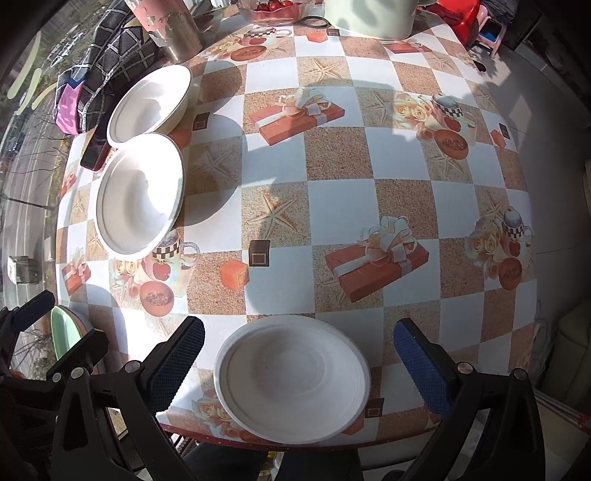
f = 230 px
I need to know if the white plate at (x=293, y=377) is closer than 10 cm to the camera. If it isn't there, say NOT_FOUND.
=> Nope.
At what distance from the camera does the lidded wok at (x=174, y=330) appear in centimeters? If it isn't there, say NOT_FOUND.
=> NOT_FOUND
